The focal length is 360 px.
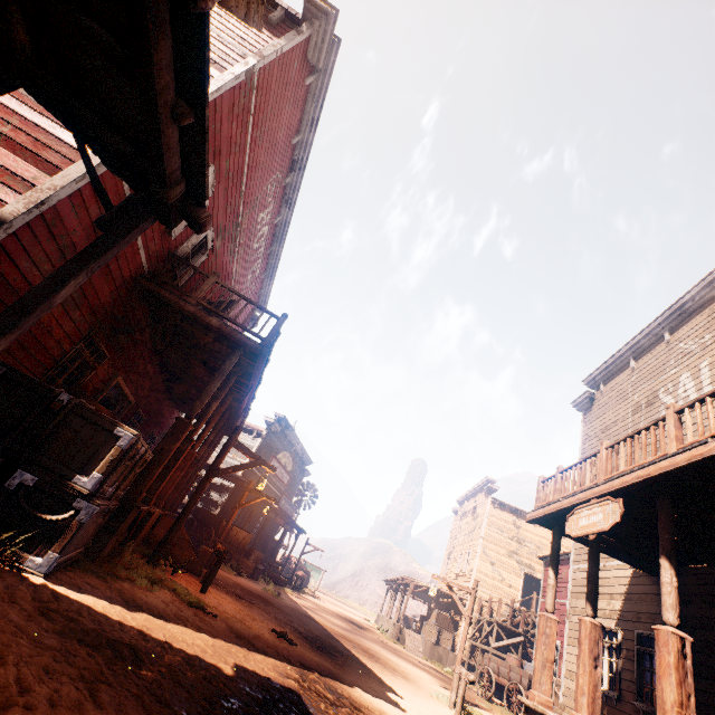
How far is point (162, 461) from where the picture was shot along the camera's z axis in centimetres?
686

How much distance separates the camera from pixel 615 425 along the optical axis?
43.7ft

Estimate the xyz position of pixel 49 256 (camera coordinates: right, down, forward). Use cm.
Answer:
(-463, -152, 538)

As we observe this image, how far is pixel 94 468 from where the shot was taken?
459cm

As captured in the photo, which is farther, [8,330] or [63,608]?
[63,608]

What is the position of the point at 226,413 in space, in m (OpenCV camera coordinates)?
(-4.81, 2.07, 13.09)

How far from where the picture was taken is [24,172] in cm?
479

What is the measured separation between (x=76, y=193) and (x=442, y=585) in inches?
1413

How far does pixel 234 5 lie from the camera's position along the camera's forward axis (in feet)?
18.6

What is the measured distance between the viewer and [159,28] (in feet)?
7.50

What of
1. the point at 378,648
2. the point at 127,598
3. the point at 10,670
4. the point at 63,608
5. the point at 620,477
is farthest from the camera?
the point at 378,648

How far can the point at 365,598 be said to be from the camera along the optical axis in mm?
62375

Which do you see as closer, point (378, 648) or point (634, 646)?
point (634, 646)

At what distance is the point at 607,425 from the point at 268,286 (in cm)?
1722

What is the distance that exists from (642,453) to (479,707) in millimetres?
11900

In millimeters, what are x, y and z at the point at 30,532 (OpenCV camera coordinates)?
(-3796, 2031, 4152)

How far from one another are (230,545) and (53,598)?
1379cm

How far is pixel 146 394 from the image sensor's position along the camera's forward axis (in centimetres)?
1252

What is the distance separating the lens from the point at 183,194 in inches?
145

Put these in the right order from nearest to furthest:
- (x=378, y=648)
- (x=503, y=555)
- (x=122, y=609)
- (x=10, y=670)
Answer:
(x=10, y=670), (x=122, y=609), (x=378, y=648), (x=503, y=555)

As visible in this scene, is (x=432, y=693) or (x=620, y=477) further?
(x=432, y=693)

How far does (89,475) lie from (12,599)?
1.47m

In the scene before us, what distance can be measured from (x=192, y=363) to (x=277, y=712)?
346 inches
